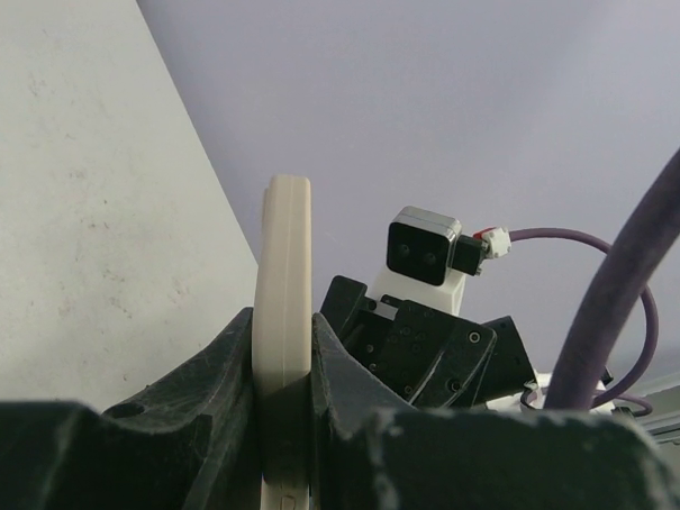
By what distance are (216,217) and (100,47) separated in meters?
0.271

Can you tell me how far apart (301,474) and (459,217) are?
741 millimetres

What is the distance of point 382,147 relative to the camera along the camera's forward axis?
79.9 centimetres

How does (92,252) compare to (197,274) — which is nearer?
(92,252)

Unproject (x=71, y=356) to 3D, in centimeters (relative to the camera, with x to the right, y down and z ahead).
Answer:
(-21.5, 8.1, 37.0)

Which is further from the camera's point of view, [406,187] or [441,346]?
[406,187]

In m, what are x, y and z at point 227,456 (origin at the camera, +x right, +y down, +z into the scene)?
(-0.017, 0.031, 0.074)

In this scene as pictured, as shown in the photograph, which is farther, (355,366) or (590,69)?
(590,69)

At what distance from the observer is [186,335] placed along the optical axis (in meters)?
0.534

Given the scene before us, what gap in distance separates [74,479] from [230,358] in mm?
66

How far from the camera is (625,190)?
78.6 centimetres

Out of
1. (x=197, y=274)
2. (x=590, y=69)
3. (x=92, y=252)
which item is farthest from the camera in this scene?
(x=590, y=69)

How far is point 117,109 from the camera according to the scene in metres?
0.576

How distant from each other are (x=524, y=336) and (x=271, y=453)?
2.747ft

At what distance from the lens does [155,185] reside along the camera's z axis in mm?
595

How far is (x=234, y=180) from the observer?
32.89 inches

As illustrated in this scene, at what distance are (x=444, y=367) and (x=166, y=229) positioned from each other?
0.414m

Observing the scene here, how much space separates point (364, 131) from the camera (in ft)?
2.617

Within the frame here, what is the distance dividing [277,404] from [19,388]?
1.010 feet

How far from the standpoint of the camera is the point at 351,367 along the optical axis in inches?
3.81

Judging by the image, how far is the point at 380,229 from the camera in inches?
32.47

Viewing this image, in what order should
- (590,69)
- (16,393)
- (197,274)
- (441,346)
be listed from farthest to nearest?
(590,69) > (197,274) > (16,393) > (441,346)

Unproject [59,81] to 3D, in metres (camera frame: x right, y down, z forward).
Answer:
(-0.295, -0.182, 0.488)
